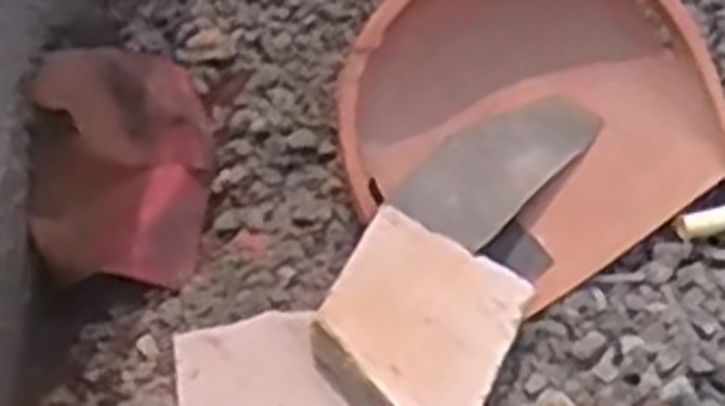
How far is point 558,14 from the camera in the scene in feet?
4.62

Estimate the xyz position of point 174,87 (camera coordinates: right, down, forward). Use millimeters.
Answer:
(-214, -132, 1450)

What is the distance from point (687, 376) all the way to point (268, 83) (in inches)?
24.41

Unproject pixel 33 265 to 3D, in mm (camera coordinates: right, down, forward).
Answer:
(-383, 73, 1497)

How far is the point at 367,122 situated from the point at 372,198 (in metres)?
0.09

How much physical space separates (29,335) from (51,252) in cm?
9.8

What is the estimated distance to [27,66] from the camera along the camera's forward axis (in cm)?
142.7

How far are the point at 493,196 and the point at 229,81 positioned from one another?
0.40m

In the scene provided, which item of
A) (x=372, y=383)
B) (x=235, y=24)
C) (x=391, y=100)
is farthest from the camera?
(x=235, y=24)

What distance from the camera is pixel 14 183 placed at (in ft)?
4.66

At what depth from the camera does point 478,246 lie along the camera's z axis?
4.374 feet

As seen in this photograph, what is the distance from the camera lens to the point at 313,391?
49.75 inches

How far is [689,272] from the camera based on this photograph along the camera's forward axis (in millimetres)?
1342

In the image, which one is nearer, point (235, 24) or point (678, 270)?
point (678, 270)

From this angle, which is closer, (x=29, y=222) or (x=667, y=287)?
(x=667, y=287)

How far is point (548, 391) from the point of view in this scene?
131.9 centimetres

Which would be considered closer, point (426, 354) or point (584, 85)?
point (426, 354)

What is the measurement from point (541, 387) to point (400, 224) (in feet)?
0.76

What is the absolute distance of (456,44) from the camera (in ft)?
4.59

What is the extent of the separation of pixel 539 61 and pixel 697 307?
0.34m

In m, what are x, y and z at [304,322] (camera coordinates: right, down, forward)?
(-0.059, 0.124, 1.298)

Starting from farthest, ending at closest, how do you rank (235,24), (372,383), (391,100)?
(235,24) > (391,100) > (372,383)

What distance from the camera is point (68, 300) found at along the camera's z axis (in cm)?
145.9
